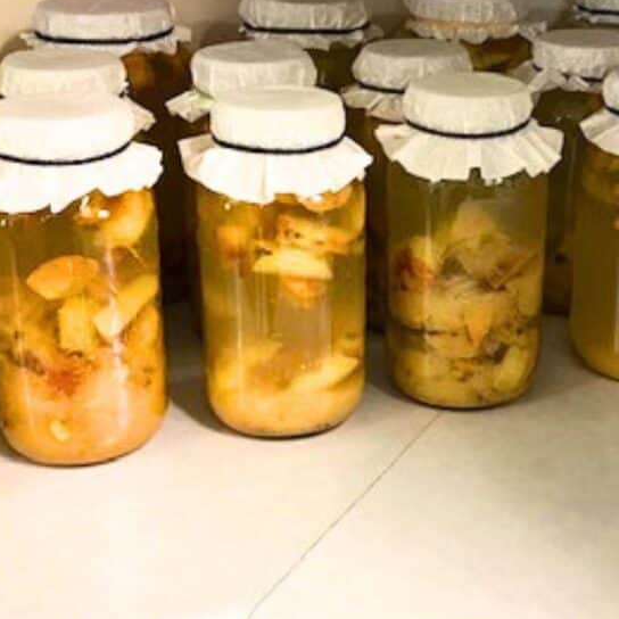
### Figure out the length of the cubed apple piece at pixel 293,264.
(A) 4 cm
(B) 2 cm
(A)

